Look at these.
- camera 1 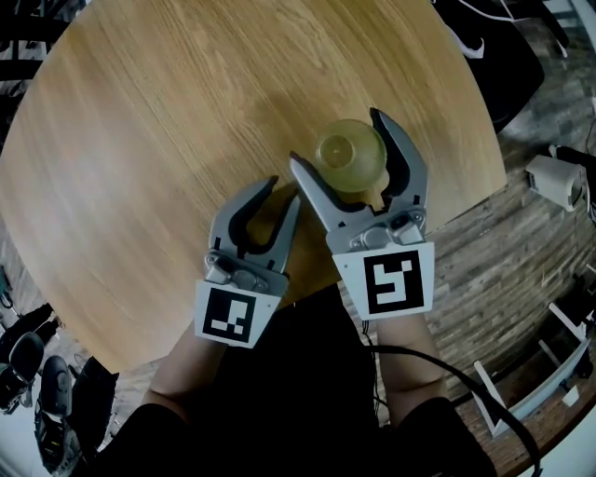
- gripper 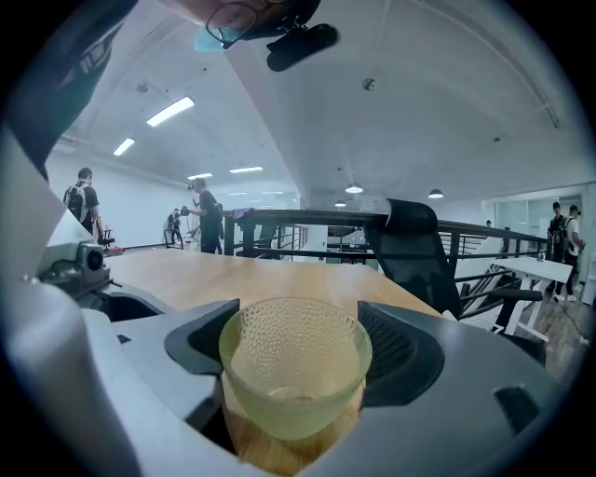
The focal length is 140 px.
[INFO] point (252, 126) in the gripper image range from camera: 299 centimeters
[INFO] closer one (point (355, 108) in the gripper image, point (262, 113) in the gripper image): point (262, 113) in the gripper image
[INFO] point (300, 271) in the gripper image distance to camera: 53 centimeters
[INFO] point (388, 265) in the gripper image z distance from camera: 51 centimeters
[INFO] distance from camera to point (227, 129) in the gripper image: 301 centimeters
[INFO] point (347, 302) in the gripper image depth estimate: 29 centimeters
